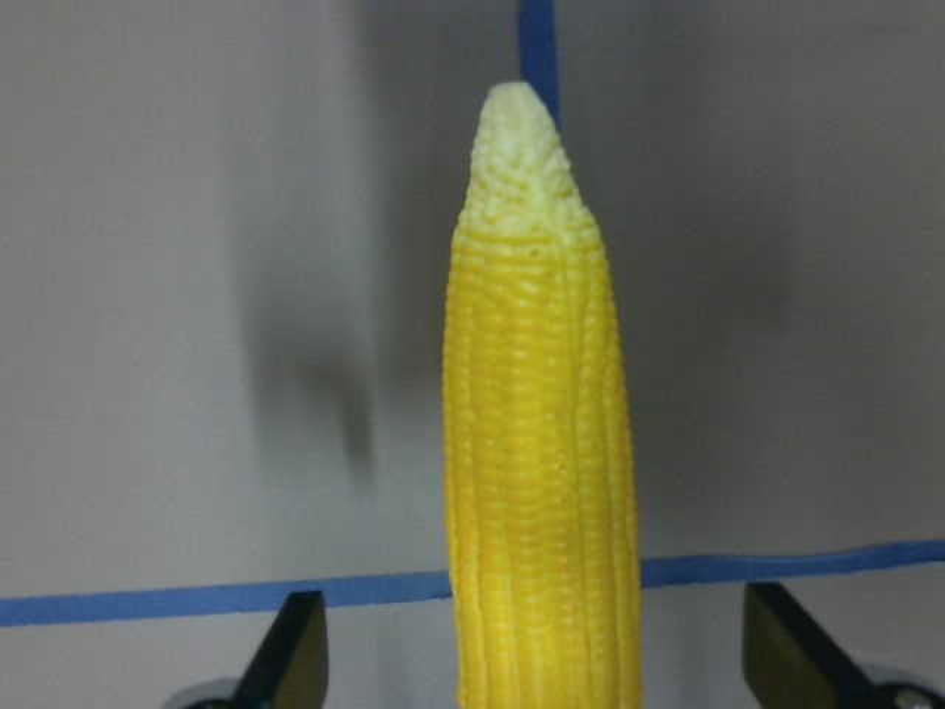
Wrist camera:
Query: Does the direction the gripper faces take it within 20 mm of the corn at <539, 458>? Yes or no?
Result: No.
